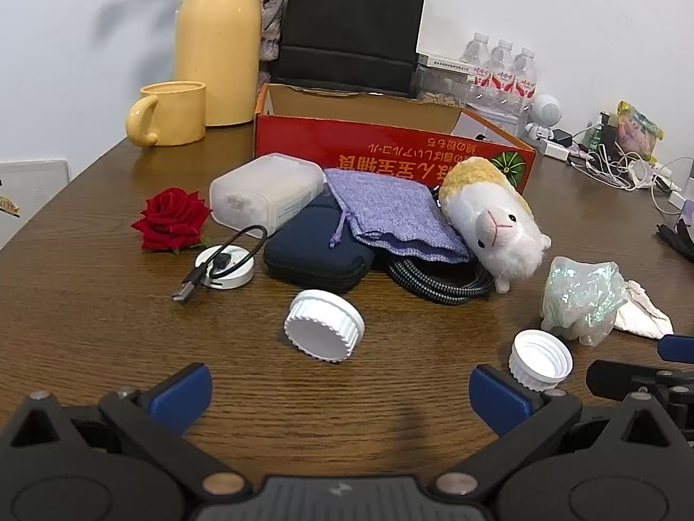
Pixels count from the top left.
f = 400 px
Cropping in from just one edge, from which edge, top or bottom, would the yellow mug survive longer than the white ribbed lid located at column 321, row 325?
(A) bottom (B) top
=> (A) bottom
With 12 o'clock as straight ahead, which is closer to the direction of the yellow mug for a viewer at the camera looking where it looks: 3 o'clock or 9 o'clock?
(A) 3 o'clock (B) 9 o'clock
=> (B) 9 o'clock
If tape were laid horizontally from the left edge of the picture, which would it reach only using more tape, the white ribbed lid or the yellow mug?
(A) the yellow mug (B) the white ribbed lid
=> (B) the white ribbed lid
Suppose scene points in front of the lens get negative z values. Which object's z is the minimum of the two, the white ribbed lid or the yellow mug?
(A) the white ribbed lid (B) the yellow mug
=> (B) the yellow mug
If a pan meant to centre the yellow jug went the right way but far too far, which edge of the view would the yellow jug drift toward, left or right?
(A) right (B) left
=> (A) right
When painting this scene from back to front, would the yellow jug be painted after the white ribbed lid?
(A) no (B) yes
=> (A) no
